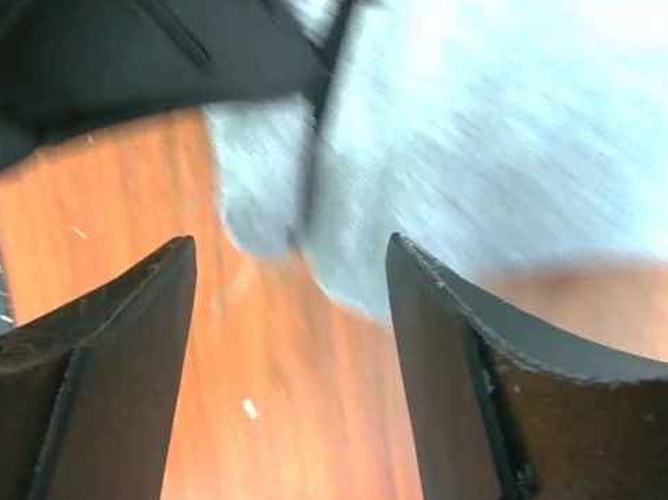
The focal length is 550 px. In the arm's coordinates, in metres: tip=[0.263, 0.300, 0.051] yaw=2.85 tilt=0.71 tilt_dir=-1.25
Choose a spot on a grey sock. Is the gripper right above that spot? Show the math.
Grey sock: at (526, 117)
Going straight down, the gripper lands at: (329, 213)
Error right in the picture ≈ 0.053 m
Error up in the picture ≈ 0.035 m
Picture right, in the arm's axes = (cos(yaw), sin(yaw)) = (cos(2.85), sin(2.85)) = (-0.958, 0.287)
Picture up, in the arm's axes = (-sin(yaw), cos(yaw)) = (-0.287, -0.958)
Move = error right × picture right + error up × picture up = 0.053 × (-0.958, 0.287) + 0.035 × (-0.287, -0.958) = (-0.061, -0.018) m
Target = tip + move = (0.263, 0.300) + (-0.061, -0.018) = (0.202, 0.282) m
Distance to move = √((-0.061)² + (-0.018)²) = 0.064 m
Lined up (within 0.02 m)? 0.064 ≥ 0.02, so no
